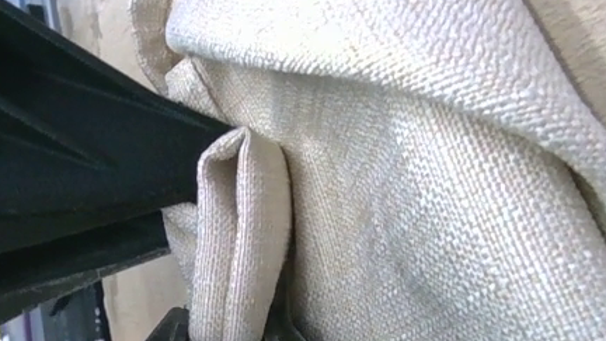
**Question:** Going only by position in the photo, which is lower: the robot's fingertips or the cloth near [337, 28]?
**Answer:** the robot's fingertips

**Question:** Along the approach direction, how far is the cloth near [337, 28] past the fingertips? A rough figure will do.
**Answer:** 8 millimetres

